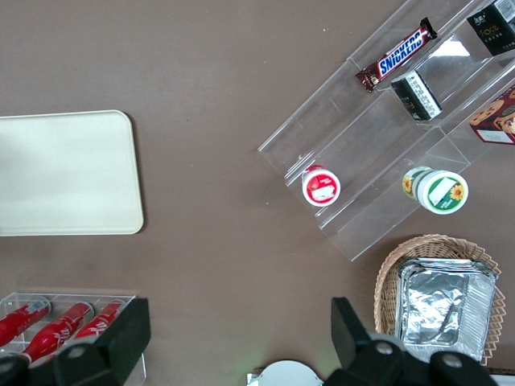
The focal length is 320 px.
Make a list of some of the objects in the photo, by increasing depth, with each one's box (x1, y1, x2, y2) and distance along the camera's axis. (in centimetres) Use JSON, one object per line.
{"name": "white green round container", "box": [402, 166, 468, 215], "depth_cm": 36.5}
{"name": "small black box", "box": [391, 70, 442, 121], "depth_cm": 41.1}
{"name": "white round object", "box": [302, 165, 340, 207], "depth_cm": 42.4}
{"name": "chocolate bar", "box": [356, 18, 438, 92], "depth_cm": 48.3}
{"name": "clear acrylic rack", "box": [259, 0, 515, 260], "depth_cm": 58.1}
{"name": "wicker basket", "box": [374, 235, 506, 366], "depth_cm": 59.8}

